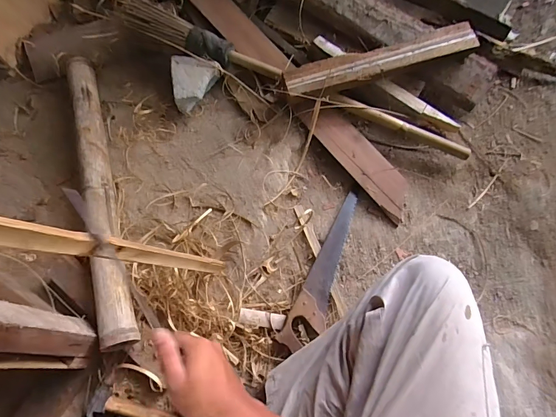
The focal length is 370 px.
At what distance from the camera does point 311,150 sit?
0.87 meters

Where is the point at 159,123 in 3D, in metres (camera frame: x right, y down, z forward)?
(-0.288, -0.207, 0.889)

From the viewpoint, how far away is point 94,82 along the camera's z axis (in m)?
0.89

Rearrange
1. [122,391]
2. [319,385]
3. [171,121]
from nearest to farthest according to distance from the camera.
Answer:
[319,385] < [122,391] < [171,121]

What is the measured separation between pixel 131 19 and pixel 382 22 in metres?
0.61

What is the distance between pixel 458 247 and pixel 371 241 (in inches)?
7.21

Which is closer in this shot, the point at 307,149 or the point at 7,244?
the point at 7,244

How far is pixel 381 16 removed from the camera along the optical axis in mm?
878

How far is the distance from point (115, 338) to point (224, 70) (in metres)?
0.62

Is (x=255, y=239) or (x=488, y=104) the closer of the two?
(x=255, y=239)

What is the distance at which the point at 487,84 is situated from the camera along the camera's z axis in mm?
858

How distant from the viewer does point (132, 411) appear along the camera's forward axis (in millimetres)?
647

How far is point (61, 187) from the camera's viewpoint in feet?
2.79

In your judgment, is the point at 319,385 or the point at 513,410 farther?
the point at 513,410

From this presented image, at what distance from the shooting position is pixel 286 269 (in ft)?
2.55

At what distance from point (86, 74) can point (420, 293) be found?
0.89 metres

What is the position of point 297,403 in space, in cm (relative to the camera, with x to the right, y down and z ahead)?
(2.9, 29.3, 54.7)

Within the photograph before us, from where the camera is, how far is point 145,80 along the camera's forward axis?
924mm

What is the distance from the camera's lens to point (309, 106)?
2.666ft

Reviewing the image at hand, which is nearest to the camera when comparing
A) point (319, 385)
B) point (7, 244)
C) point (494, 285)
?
point (7, 244)

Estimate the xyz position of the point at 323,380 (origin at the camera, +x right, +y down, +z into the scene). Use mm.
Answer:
(65, 247, 523)

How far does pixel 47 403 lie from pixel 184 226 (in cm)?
39.6

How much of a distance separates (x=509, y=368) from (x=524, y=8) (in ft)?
3.07
